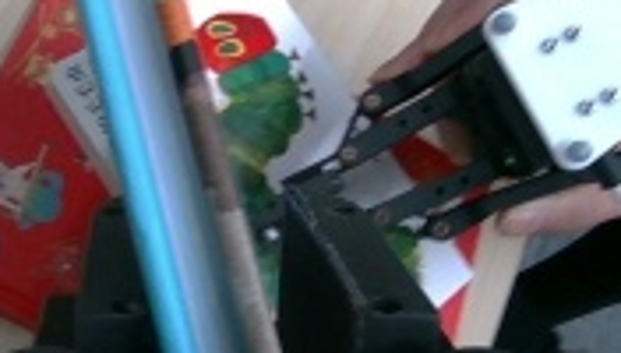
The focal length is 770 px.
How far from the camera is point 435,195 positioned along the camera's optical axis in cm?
30.3

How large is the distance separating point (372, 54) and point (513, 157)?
5.72 inches

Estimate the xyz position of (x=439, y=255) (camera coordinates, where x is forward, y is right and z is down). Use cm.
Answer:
(37.3, 5.7, 3.7)

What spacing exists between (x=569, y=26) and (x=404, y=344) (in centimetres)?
19.3

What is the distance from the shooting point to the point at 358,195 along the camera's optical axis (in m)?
0.363

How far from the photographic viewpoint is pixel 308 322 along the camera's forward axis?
0.307ft

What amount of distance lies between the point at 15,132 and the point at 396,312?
0.253 m

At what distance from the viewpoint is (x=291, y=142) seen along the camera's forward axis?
35.1 cm

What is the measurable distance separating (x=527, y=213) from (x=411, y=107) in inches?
2.25

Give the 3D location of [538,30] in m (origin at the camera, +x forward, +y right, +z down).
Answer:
(0.251, 0.067, -0.044)

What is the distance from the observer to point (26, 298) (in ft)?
0.917

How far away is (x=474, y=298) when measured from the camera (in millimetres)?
411

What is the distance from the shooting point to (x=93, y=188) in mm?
307

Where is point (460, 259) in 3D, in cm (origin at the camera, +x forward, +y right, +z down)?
(38.0, 6.8, 3.9)

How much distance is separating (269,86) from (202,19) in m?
0.043

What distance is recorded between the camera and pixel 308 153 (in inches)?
13.94

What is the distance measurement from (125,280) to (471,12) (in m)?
0.249

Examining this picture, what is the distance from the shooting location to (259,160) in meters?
0.339
